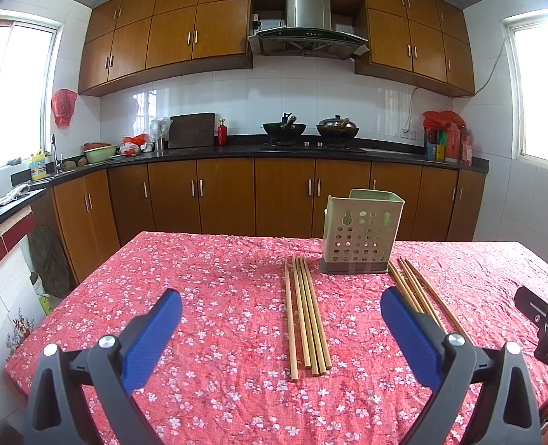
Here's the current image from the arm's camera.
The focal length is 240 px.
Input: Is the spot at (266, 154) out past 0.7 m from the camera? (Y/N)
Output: Y
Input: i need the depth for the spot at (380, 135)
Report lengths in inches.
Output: 74.5 in
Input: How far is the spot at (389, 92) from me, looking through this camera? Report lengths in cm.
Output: 175.2 cm
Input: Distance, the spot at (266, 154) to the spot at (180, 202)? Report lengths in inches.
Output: 26.0 in
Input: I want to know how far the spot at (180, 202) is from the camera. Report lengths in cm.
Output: 154.1 cm
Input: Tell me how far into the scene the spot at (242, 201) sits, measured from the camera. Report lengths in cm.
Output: 153.9 cm
